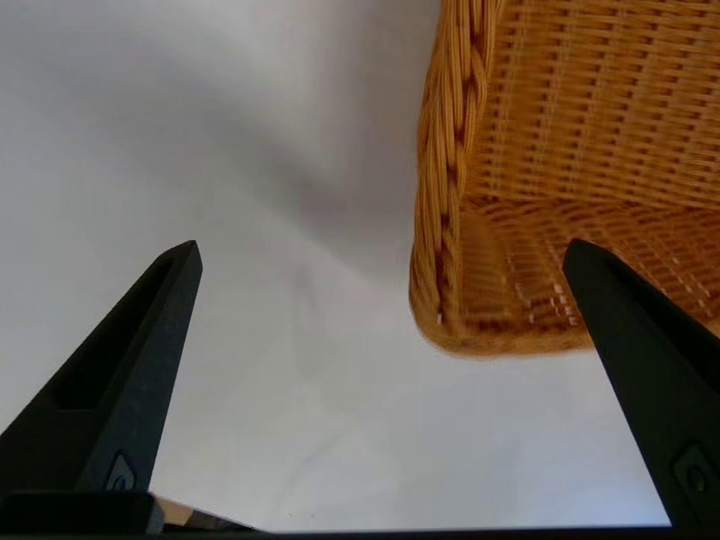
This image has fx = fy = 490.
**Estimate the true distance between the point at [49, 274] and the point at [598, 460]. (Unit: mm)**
417 mm

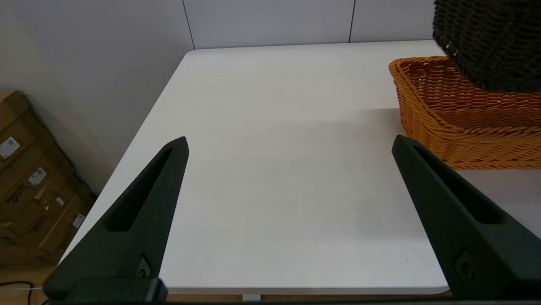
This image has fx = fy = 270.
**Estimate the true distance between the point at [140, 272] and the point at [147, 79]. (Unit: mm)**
806 mm

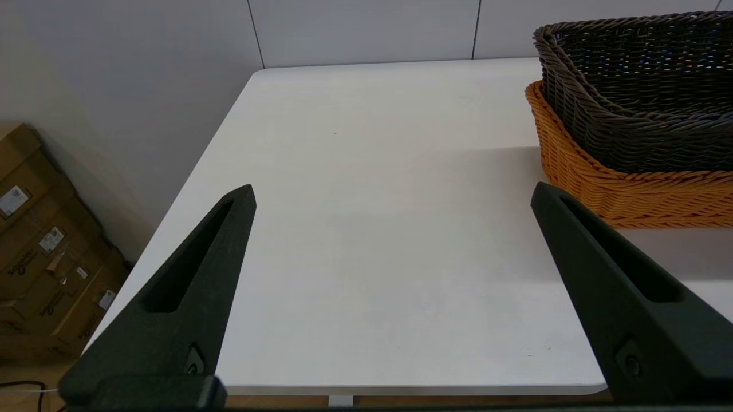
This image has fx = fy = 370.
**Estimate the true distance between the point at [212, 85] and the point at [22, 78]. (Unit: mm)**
400 mm

